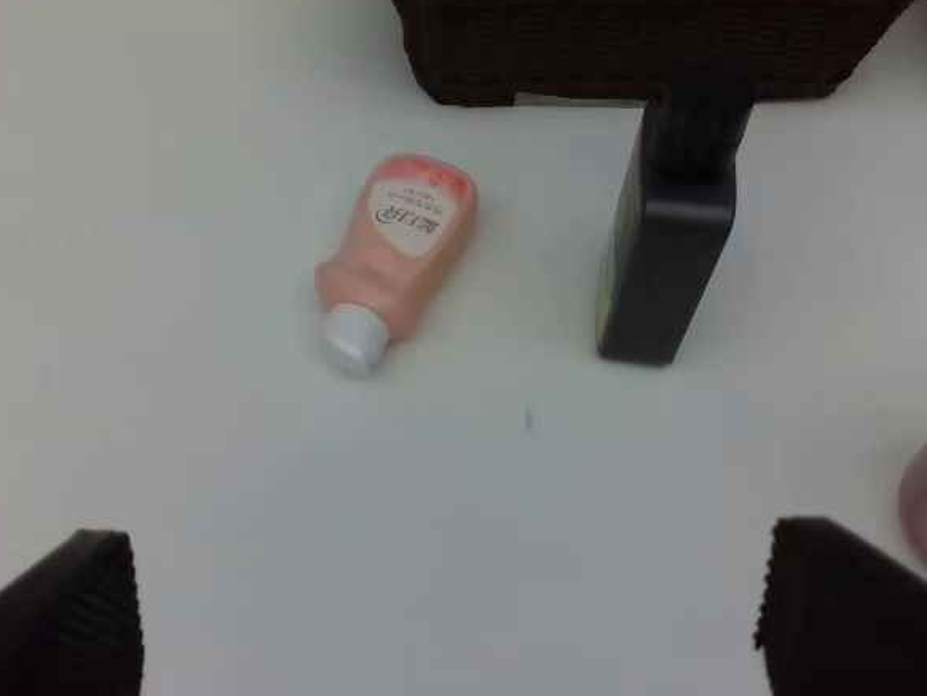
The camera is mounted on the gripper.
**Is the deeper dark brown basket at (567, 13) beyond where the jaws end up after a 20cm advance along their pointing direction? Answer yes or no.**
yes

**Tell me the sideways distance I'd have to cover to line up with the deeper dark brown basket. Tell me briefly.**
It's 7cm right.

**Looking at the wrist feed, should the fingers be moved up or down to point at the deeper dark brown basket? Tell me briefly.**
Should be up.

